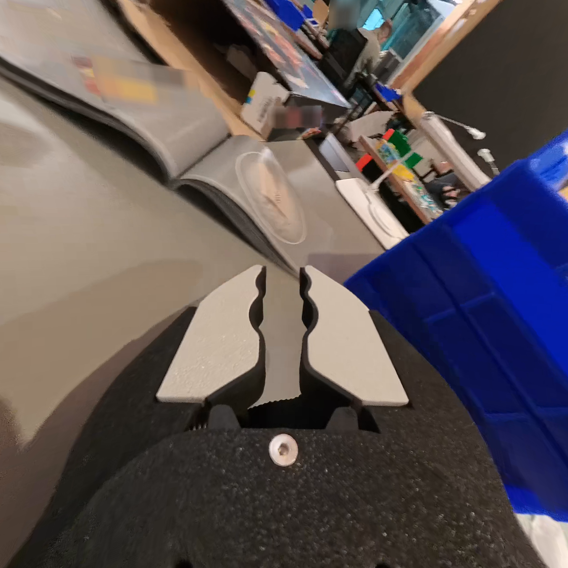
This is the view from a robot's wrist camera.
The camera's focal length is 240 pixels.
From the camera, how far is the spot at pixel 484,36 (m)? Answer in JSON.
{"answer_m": 0.371}
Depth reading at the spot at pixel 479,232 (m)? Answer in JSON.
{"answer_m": 0.167}
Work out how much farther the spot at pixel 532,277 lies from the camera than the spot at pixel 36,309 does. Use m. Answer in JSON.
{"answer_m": 0.030}
